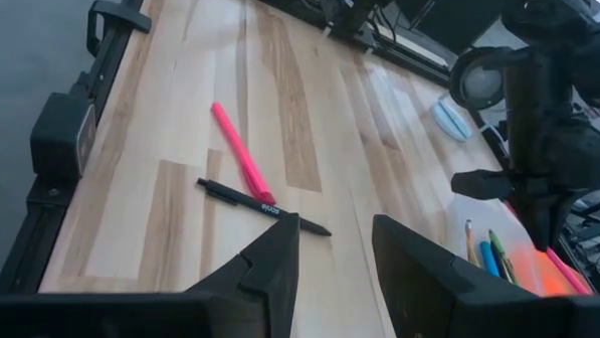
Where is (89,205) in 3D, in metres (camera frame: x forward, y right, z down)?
(0.250, -0.160, 0.028)

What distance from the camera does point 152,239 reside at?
257 millimetres

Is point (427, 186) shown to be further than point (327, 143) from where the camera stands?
Yes

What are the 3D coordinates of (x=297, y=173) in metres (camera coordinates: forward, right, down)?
(0.381, -0.002, 0.005)

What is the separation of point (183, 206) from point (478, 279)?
262 mm

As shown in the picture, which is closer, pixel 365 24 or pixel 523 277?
pixel 523 277

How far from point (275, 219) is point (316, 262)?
0.06 metres

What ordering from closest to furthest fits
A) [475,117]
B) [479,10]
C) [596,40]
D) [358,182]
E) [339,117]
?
[596,40] < [358,182] < [339,117] < [475,117] < [479,10]

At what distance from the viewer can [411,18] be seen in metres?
3.84

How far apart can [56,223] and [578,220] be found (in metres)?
3.75

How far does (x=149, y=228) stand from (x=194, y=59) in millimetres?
236

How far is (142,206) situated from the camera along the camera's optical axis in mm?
269

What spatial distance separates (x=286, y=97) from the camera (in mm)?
458

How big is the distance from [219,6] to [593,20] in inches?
18.53

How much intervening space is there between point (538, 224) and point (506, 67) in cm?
17.0

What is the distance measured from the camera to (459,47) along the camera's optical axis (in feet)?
12.96

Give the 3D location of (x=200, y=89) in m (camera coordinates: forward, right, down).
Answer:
(0.385, -0.116, -0.093)

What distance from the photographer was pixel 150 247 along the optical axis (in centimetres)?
25.3

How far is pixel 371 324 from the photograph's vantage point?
30.8 centimetres

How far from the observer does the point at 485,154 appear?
2.281 ft

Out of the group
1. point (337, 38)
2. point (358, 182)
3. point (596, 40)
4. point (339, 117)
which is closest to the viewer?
point (596, 40)

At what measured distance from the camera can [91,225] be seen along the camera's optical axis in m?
0.24

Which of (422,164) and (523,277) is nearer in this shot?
(523,277)
